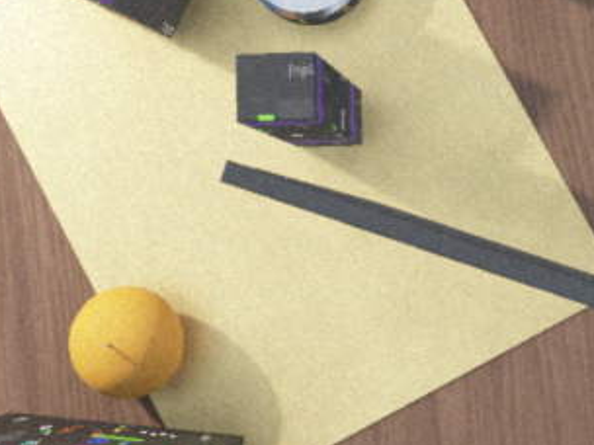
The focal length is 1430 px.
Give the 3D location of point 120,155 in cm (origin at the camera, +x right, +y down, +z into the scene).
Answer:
(-12.2, -4.7, 100.2)

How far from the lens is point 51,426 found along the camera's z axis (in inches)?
37.73

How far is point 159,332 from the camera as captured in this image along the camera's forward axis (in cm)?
93.5

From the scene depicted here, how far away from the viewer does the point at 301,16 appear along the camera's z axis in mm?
948

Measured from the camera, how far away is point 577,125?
0.947 metres

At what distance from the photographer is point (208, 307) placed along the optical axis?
988 mm

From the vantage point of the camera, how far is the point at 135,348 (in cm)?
92.8

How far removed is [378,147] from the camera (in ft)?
3.180

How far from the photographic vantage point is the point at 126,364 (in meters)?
0.928

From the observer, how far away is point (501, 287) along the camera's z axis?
0.952 m
